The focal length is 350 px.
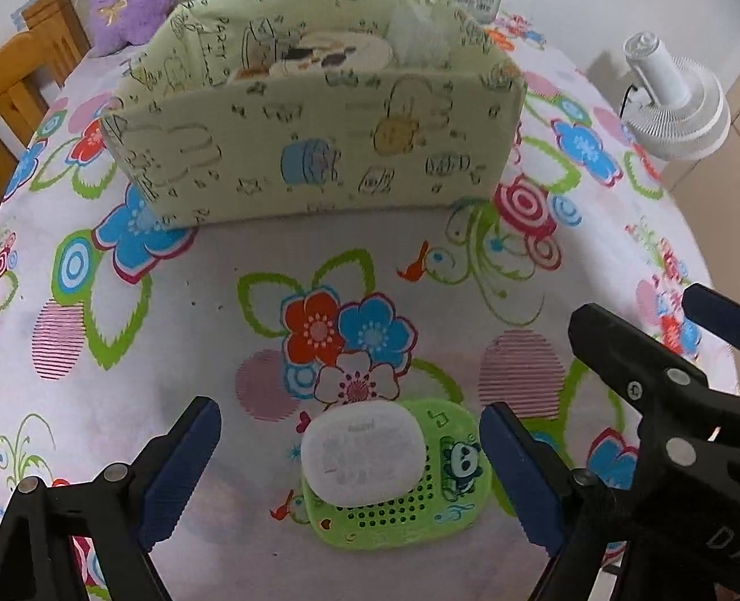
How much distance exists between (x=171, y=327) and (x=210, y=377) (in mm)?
38

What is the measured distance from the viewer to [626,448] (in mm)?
166

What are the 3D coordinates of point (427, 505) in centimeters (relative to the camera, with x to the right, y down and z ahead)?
(2.8, 9.6, 14.2)

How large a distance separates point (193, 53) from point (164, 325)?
0.194 metres

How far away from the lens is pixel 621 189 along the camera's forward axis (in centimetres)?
24.9

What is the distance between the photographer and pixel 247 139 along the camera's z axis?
0.440ft

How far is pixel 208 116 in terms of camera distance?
11.7 cm

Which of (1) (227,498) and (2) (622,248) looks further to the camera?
(2) (622,248)

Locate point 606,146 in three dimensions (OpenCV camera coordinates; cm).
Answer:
(24.6, -15.8, 27.3)

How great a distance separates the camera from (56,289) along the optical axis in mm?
169

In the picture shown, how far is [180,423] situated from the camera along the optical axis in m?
0.089

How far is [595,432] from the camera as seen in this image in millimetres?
169

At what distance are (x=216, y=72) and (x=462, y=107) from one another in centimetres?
20.8

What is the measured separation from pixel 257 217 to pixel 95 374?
0.451 feet

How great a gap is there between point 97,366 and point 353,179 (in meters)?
0.183

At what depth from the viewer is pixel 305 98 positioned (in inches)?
4.71

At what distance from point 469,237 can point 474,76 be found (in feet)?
0.347

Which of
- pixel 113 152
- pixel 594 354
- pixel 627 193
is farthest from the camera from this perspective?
pixel 627 193

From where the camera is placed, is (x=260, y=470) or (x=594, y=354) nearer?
(x=594, y=354)

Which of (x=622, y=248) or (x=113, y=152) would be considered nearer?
(x=113, y=152)

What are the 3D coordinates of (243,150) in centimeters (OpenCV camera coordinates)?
(-5.6, -6.8, 14.0)

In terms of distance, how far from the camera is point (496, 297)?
0.638 ft

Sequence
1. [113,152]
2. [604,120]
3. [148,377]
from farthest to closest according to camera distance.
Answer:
[604,120] > [148,377] > [113,152]
